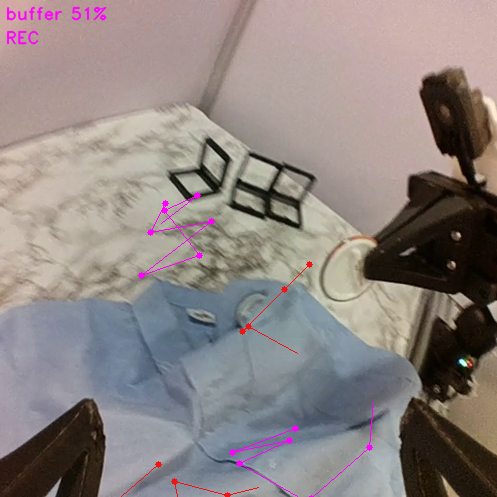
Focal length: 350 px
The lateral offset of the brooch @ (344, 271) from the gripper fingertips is 5.3 cm to the right.
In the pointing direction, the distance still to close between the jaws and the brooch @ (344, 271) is 11.0 cm.
